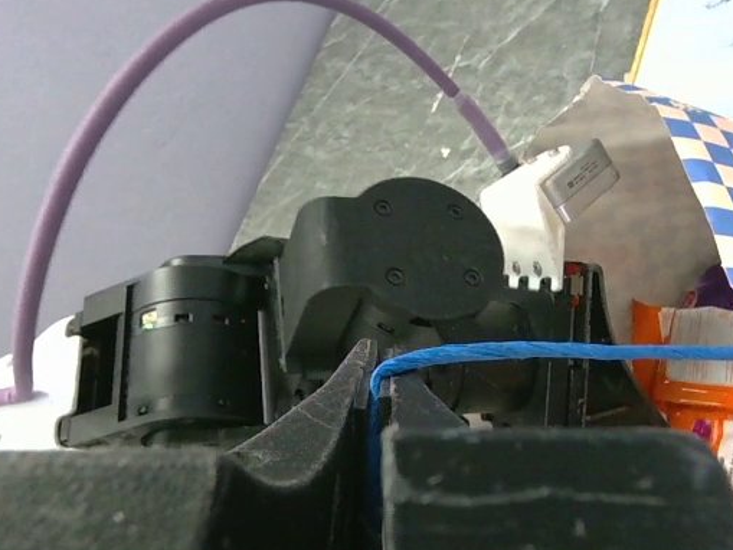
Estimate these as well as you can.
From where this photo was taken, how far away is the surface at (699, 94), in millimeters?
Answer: 431mm.
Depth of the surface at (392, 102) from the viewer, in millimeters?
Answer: 737mm.
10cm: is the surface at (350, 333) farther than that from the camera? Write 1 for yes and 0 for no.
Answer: 1
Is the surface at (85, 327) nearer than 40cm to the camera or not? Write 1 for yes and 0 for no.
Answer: 1
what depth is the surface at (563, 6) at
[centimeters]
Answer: 61cm.
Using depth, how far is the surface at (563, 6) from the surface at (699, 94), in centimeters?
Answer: 24cm.
